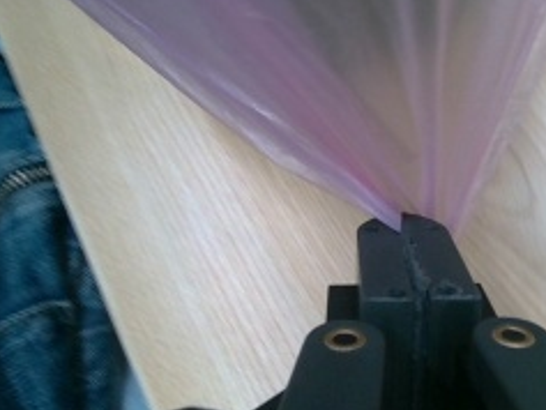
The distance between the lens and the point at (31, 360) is 0.189 m.
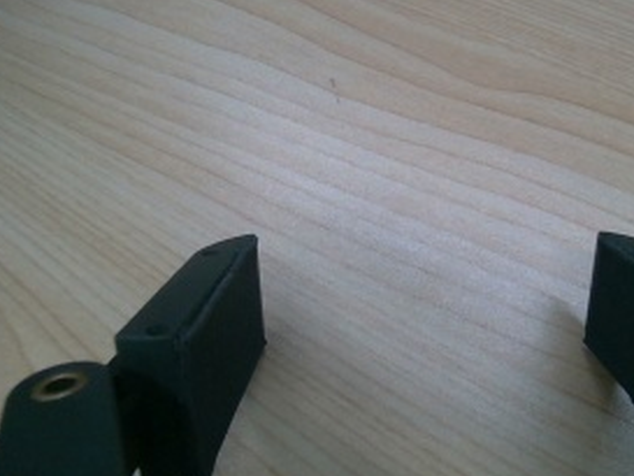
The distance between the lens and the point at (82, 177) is 0.134 m.
